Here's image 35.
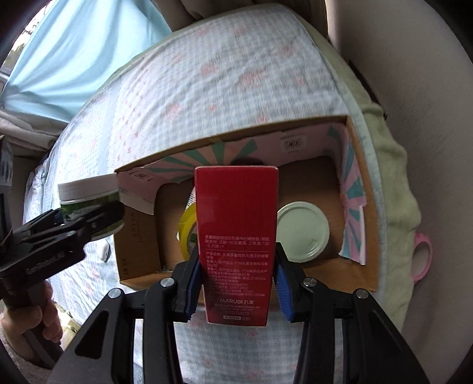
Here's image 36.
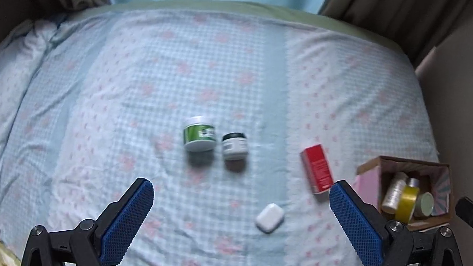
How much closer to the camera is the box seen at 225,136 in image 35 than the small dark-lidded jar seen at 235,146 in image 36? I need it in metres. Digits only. 0.246
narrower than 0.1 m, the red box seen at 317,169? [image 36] yep
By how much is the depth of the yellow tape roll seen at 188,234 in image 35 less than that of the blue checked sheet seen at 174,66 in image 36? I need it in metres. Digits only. 0.357
